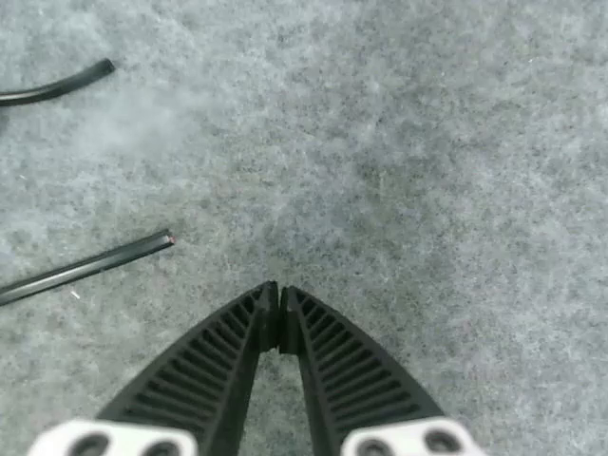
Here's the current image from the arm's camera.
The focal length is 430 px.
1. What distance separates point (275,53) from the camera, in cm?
14.6
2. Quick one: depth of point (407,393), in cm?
8.8
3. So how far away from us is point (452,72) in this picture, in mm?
153
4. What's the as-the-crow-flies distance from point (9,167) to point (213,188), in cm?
6.3
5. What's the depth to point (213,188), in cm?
14.0
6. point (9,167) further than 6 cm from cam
Yes.
